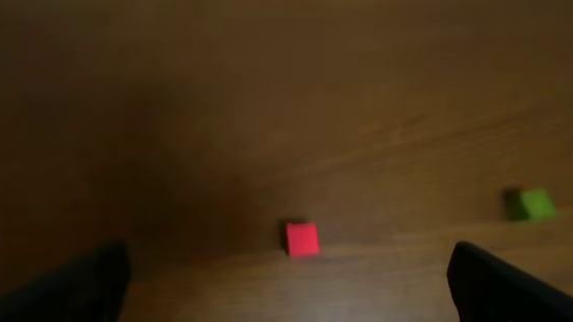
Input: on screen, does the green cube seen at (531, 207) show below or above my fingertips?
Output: In the picture, the green cube seen at (531, 207) is above the fingertips.
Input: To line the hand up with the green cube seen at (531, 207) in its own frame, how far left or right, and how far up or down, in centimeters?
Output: The gripper should go 22.7 centimeters right and 13.0 centimeters down.
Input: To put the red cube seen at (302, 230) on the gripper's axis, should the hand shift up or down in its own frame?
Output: To aim directly at the red cube seen at (302, 230), the end effector must shift, in its own frame, down.
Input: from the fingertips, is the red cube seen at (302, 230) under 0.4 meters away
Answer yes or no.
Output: Yes
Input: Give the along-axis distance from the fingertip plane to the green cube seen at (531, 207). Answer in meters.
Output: 0.202 meters from the fingertips.
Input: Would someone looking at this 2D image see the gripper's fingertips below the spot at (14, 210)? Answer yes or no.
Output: Yes.
